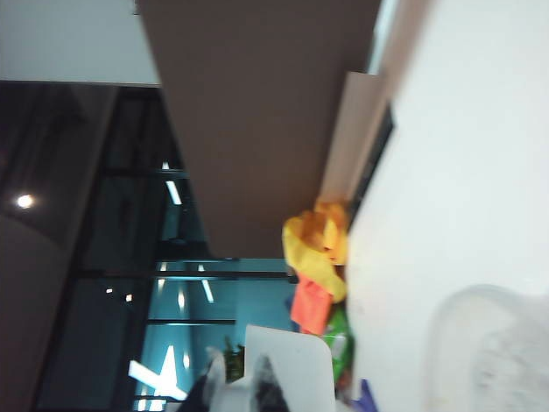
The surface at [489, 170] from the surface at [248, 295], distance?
About 339.8 cm.
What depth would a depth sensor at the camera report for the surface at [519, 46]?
About 26.9 cm.
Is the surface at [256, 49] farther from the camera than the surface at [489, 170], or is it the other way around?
The surface at [256, 49].
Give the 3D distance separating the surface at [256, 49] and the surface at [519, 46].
About 38.3 cm.
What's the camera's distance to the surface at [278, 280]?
About 357.9 cm.
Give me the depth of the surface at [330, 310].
About 84.8 cm.
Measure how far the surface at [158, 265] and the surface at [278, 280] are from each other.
About 209.6 cm.
